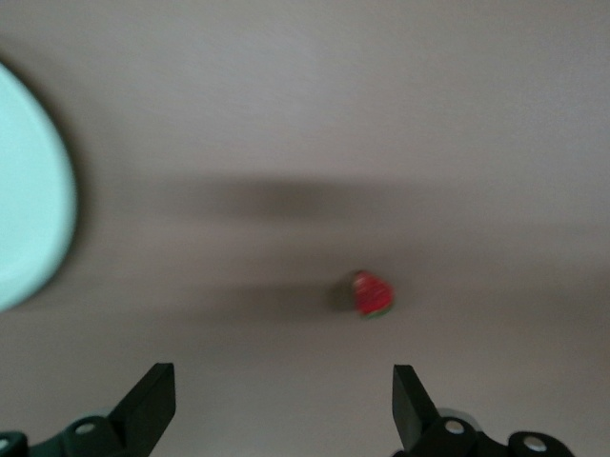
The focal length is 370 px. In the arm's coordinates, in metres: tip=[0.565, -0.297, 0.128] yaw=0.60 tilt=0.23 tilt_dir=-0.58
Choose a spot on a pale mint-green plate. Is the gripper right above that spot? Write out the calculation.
Pale mint-green plate: at (36, 176)
Spot straight below the gripper: (279, 259)
Gap right in the picture ≈ -0.164 m
Gap up in the picture ≈ 0.074 m
Picture right, in the arm's axes = (cos(yaw), sin(yaw)) = (cos(0.60), sin(0.60)) = (0.825, 0.565)
Picture up, in the arm's axes = (-sin(yaw), cos(yaw)) = (-0.565, 0.825)
Move = gap right × picture right + gap up × picture up = -0.164 × (0.825, 0.565) + 0.074 × (-0.565, 0.825) = (-0.177, -0.032) m
Target = tip + move = (0.565, -0.297) + (-0.177, -0.032) = (0.388, -0.329) m
Length of the move = √((-0.177)² + (-0.032)²) = 0.180 m
Lined up (within 0.02 m)? 0.180 ≥ 0.02, so no
